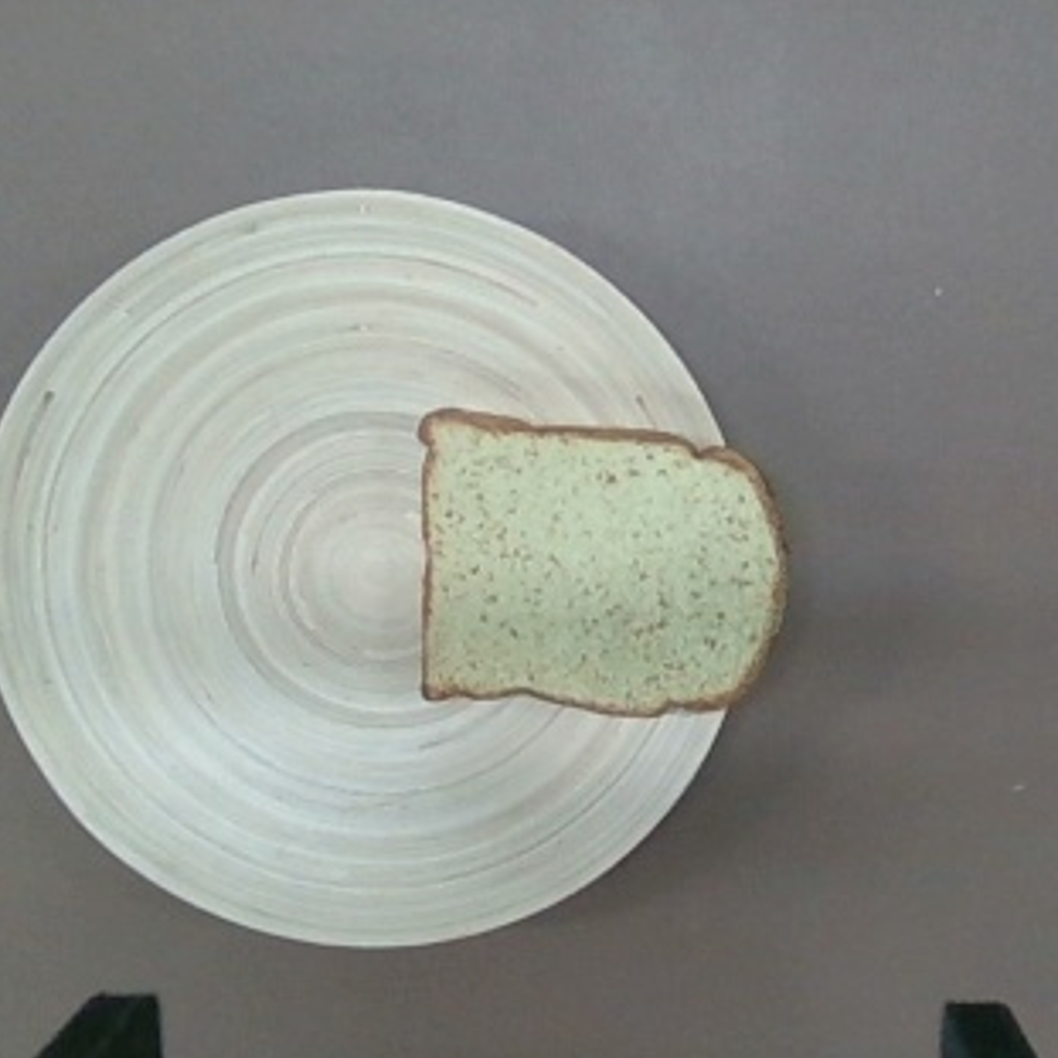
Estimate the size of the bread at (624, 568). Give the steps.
True size ≈ 14.1 cm
Edges: (427, 553), (783, 581)
Apparent size = sqrt((783 - 427)^2 + (581 - 553)^2) = 357 px
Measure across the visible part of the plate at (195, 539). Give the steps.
True size ≈ 29.9 cm
Edges: (348, 192), (348, 944)
Apparent size = 944 - 192 = 752 px
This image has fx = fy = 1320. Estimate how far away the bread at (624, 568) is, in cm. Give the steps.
Distance = focal length * true size / apparent size = 1320 * 14.1 / 357 = 52.1 cm
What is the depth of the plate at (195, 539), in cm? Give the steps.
Distance = focal length * true size / apparent size = 1320 * 29.9 / 752 = 52.5 cm
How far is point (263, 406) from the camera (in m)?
0.524
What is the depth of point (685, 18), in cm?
51.3
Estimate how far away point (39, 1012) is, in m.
0.572
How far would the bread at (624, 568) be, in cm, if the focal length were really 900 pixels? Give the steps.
Distance = focal length * true size / apparent size = 900 * 14.1 / 357 = 35.5 cm
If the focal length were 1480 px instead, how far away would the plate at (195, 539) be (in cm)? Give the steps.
Distance = focal length * true size / apparent size = 1480 * 29.9 / 752 = 58.8 cm
